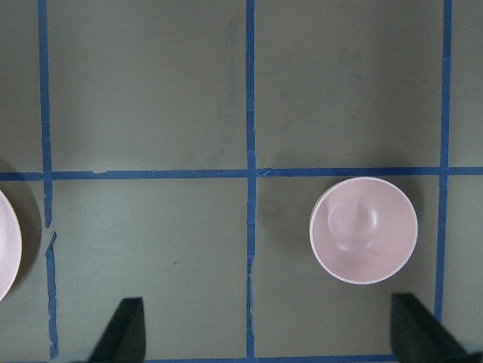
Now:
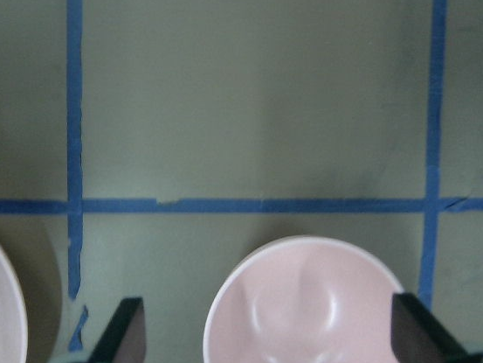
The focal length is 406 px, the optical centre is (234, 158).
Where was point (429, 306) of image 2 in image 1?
[254, 230]
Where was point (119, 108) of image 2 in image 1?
[70, 120]
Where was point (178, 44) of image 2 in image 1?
[103, 83]
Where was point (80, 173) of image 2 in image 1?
[50, 157]
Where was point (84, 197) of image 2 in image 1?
[52, 170]
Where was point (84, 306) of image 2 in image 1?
[54, 231]
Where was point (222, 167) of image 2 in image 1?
[130, 153]
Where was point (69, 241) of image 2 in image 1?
[44, 195]
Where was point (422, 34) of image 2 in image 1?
[242, 75]
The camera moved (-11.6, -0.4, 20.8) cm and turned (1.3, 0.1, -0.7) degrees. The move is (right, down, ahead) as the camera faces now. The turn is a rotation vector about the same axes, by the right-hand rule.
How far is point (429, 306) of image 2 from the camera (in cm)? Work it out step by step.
Same point in image 1: (254, 230)
Lens distortion: small
With the camera's turn undone = (254, 230) rotated by (-1.3, -0.1, 0.7) degrees = (252, 240)
Parallax in x = 252 - 429 = -177 px
Pixels from centre = 252 - 234 = 18 px
Depth = (focal length * move right - pixels from centre * move ahead) / parallax = (406 * (-11.6) - 18 * 20.8) / (-177) = (-4709.6 - 374.4) / (-177) = -5084 / (-177) = 28.7 cm
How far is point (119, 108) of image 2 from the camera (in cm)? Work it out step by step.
Same point in image 1: (70, 120)
Lens distortion: small
With the camera's turn undone = (70, 120) rotated by (-1.3, -0.1, 0.7) degrees = (70, 127)
Parallax in x = 70 - 119 = -49 px
Pixels from centre = 70 - 234 = -164 px
Depth = (focal length * move right - pixels from centre * move ahead) / parallax = (406 * (-11.6) - (-164) * 20.8) / (-49) = (-4709.6 - (-3411.2)) / (-49) = -1298.4 / (-49) = 26.5 cm
